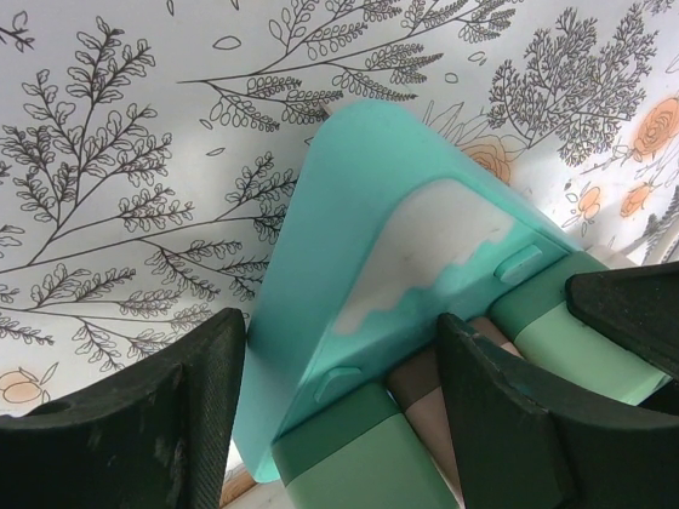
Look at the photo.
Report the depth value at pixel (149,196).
Approximately 4.9 inches
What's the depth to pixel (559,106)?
Approximately 7.0 inches
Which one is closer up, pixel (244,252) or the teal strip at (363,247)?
The teal strip at (363,247)
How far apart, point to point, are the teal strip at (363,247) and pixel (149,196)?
Approximately 2.4 inches
